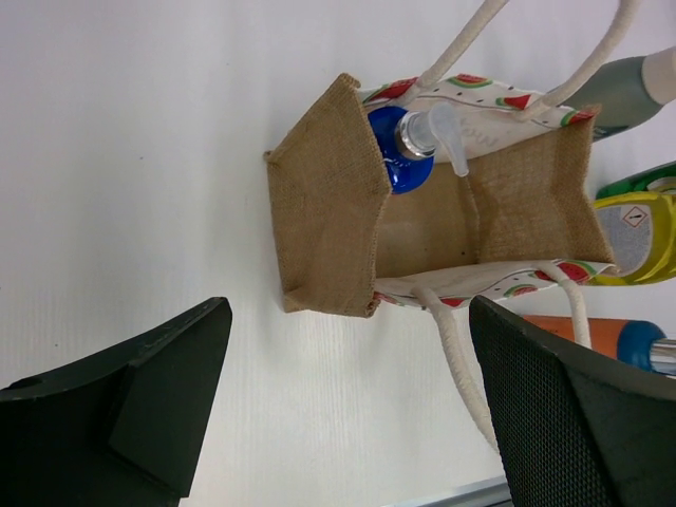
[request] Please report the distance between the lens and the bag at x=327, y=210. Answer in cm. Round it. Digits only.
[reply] 30
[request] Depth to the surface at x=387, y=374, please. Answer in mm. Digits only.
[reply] 389
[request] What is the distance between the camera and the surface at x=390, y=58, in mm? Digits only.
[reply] 426
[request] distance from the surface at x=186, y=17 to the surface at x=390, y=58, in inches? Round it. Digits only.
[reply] 8
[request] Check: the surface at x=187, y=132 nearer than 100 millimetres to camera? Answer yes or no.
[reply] no
